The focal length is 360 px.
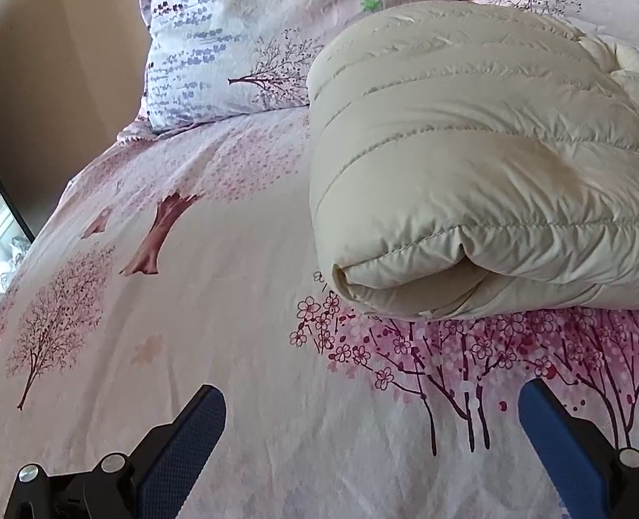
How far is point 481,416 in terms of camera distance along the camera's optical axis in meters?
0.130

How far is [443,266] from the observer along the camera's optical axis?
4.52 inches

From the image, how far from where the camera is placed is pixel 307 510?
0.384ft

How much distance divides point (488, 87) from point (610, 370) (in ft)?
0.505

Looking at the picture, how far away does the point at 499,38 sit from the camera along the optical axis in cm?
17.3

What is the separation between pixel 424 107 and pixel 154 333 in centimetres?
18.9

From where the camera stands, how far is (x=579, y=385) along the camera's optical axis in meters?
0.127

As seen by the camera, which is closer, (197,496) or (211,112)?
(197,496)

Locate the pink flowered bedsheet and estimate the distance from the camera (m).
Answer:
[156,325], 0.200 m

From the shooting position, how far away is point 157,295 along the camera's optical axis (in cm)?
21.8

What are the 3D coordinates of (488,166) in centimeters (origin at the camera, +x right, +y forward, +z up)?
(5.7, 11.1, 3.3)

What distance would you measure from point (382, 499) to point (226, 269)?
162 millimetres

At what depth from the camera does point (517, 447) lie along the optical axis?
0.116 m

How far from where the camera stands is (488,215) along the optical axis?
0.104 meters

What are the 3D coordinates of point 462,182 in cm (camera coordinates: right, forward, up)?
(4.7, 11.0, 2.6)

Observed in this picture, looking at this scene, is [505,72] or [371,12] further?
[371,12]

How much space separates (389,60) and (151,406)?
22.5 centimetres

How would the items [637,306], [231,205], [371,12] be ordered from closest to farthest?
1. [637,306]
2. [231,205]
3. [371,12]
